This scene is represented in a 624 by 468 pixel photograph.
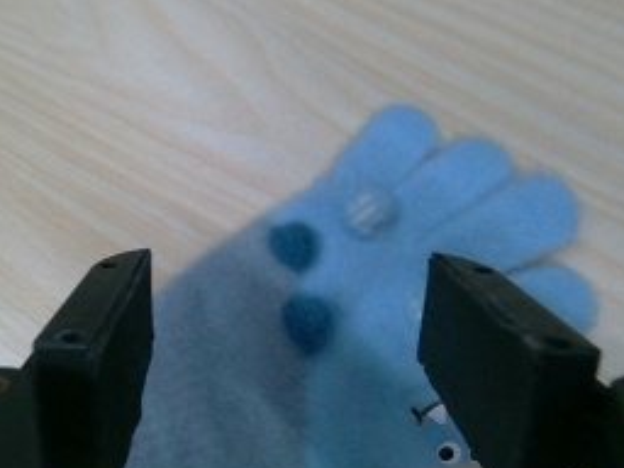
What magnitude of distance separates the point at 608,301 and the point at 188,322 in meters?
0.10

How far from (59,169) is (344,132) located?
0.276 ft

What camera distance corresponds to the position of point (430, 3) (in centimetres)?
16.5

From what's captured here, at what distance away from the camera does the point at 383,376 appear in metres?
0.12

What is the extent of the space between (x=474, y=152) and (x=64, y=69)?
124 mm

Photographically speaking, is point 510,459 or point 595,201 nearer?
point 510,459

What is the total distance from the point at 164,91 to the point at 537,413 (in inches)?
5.12

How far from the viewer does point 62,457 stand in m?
0.06

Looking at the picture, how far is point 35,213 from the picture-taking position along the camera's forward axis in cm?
14.5

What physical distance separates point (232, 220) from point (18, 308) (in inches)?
2.56

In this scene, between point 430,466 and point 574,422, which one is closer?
point 574,422

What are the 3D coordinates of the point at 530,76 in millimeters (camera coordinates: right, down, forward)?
(60, -44, 159)

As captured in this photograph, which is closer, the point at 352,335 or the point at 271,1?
the point at 352,335

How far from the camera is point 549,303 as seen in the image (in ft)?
0.45

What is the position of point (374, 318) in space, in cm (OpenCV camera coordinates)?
(1.4, 2.0, 12.7)

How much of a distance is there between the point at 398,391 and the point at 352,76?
0.09 metres

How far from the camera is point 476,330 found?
85mm

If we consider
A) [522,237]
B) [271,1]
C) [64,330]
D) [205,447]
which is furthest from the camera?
[271,1]

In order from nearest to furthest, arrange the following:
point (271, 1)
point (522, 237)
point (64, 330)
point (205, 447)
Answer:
point (64, 330) < point (205, 447) < point (522, 237) < point (271, 1)

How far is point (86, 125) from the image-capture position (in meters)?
0.15

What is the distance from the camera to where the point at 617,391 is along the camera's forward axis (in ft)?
0.23

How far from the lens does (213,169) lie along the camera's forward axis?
0.15m

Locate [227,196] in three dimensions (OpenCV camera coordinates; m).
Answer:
(-0.024, -0.011, 0.148)
